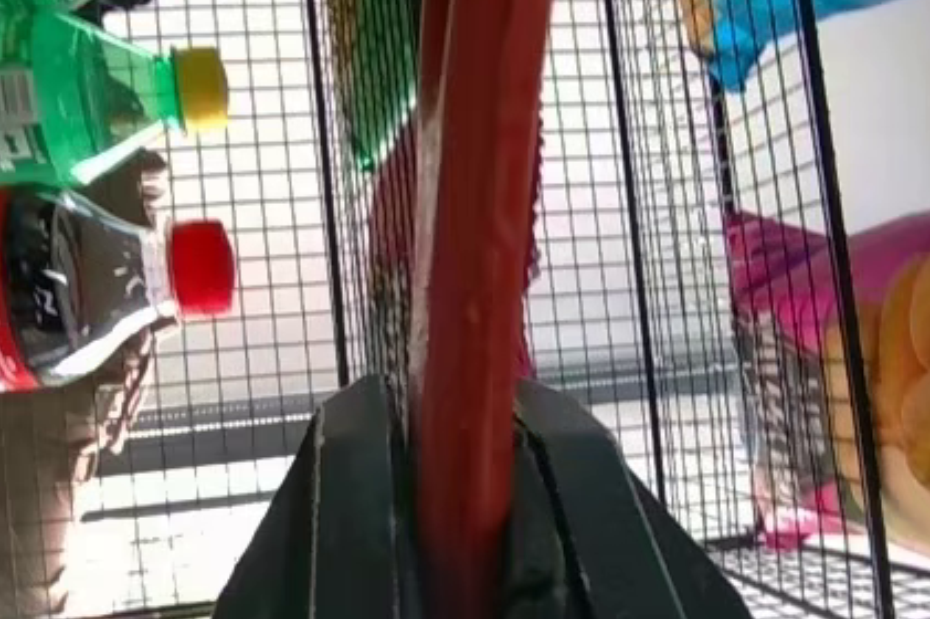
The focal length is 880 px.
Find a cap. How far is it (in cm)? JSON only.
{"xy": [202, 266], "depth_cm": 25.0}
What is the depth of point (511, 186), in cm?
6.3
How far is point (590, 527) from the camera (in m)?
0.068
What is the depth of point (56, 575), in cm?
39.3
